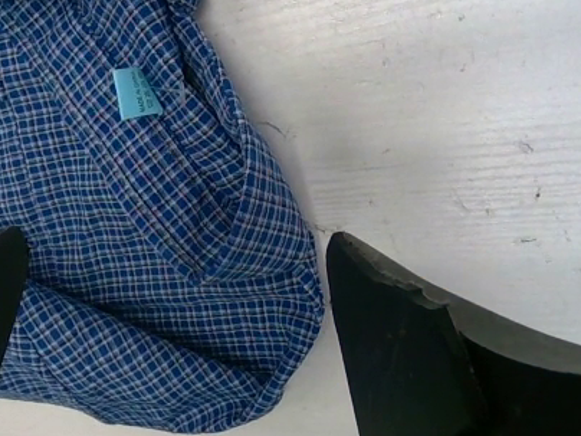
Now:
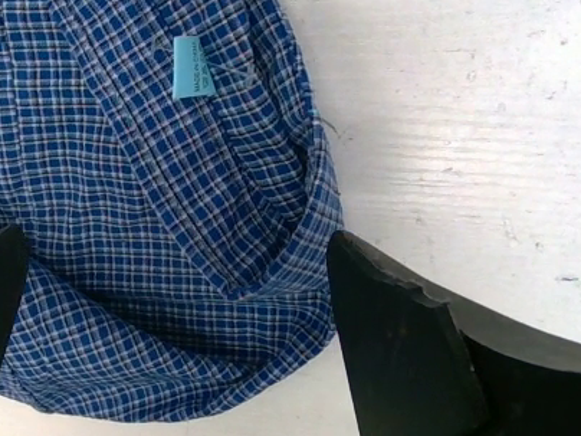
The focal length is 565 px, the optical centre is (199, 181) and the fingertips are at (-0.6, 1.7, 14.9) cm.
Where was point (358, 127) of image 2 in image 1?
[299, 124]
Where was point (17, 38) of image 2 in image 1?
[15, 95]
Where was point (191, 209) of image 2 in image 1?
[160, 213]
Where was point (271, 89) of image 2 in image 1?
[206, 101]
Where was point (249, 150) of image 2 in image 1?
[202, 156]
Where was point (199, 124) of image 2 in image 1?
[155, 140]
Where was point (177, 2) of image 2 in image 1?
[120, 42]
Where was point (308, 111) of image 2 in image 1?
[233, 113]
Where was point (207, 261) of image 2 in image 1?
[175, 254]
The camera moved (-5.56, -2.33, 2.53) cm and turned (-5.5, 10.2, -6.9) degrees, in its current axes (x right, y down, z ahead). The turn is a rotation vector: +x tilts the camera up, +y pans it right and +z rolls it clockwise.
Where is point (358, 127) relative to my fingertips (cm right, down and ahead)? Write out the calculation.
Same point in image 1: (299, 124)
Lens distortion: small
With the camera's turn undone = (299, 124) rotated by (5.5, -10.2, 6.9) degrees = (208, 76)
Shift in x = 208 − 358 = -150 px
Pixels from centre = 208 − 199 = 9 px
Depth = (focal length × move right − pixels from centre × move ahead) ÷ shift = (565 × (-5.56) − 9 × 2.53) ÷ (-150) = (-3141.4 − 22.77) ÷ (-150) = -3164.17 ÷ (-150) = 21.1 cm
Right of the camera = (x − centre x) × depth ÷ focal length = (358 − 199) × 21.1 ÷ 565 = 5.9 cm
Down from the camera = (y − centre y) × depth ÷ focal length = (127 − 181) × 21.1 ÷ 565 = -2.0 cm
From the fingertips = (right, down, depth) − fingertips = (5.9, -2.0, 21.1) − (-0.6, 1.7, 14.9) = (6.5, -3.7, 6.2) cm
Is that point where the fingertips would close? no
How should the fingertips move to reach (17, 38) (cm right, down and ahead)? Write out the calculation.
Same point in image 1: (15, 95)
Lens distortion: small
With the camera's turn undone = (15, 95) rotated by (5.5, -10.2, 6.9) degrees = (-93, -1)
Shift in x = -93 − 17 = -110 px
Pixels from centre = -93 − 199 = -292 px
Depth = (focal length × move right − pixels from centre × move ahead) ÷ shift = (565 × (-5.56) − (-292) × 2.53) ÷ (-110) = (-3141.4 − (-738.76)) ÷ (-110) = -2402.64 ÷ (-110) = 21.8 cm
Right of the camera = (x − centre x) × depth ÷ focal length = (17 − 199) × 21.8 ÷ 565 = -7.0 cm
Down from the camera = (y − centre y) × depth ÷ focal length = (38 − 181) × 21.8 ÷ 565 = -5.5 cm
From the fingertips = (right, down, depth) − fingertips = (-7.0, -5.5, 21.8) − (-0.6, 1.7, 14.9) = (-6.4, -7.2, 6.9) cm
Is that point where the fingertips would close? no
